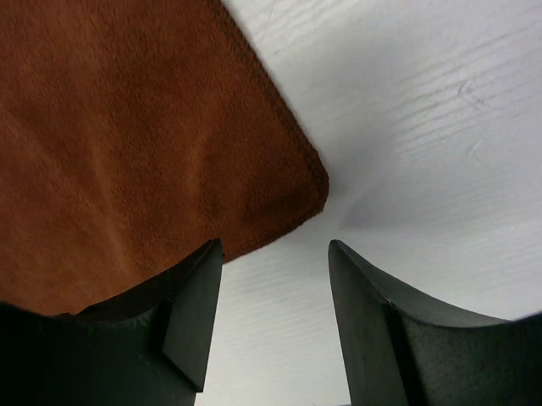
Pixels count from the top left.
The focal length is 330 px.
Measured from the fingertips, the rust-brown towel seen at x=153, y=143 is 2.8 inches away.
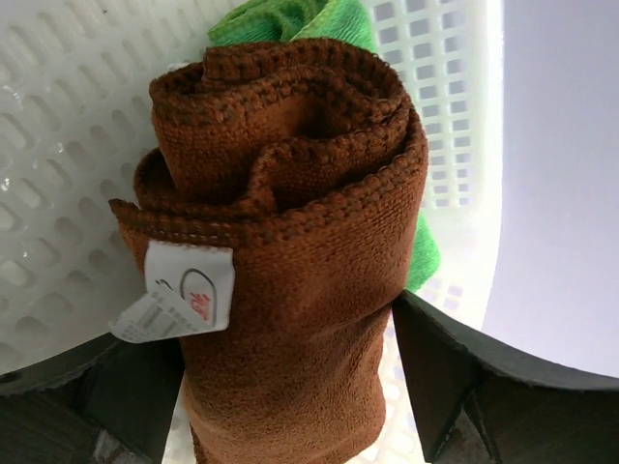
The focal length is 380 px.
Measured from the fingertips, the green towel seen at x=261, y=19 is 4.0 inches away.
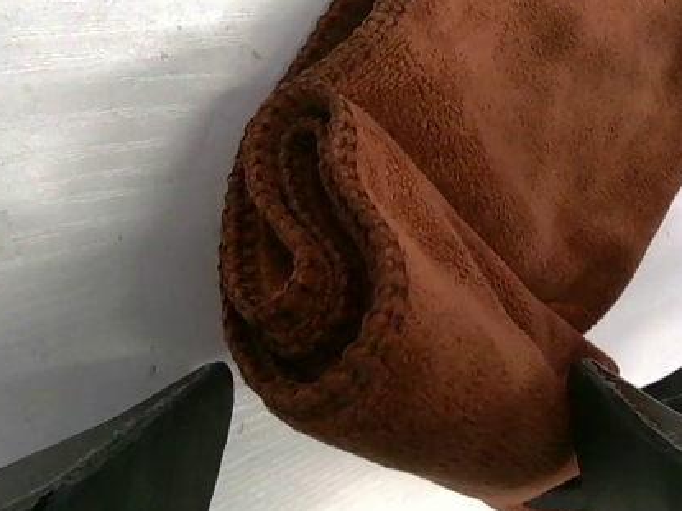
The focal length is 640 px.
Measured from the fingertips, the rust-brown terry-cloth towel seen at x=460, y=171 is 2.1 inches away.
